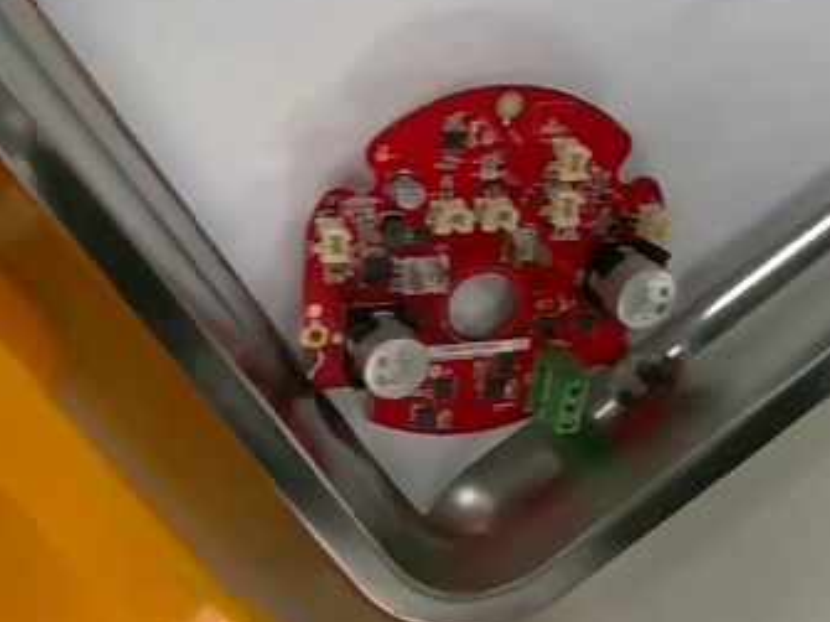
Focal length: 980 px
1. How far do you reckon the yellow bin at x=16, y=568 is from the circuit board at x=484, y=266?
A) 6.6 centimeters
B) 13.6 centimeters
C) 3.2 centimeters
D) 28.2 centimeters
B
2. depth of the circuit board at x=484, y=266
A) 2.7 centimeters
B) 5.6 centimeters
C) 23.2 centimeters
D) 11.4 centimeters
C
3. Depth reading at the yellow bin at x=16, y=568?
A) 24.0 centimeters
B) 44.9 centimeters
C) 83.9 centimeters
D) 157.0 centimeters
A
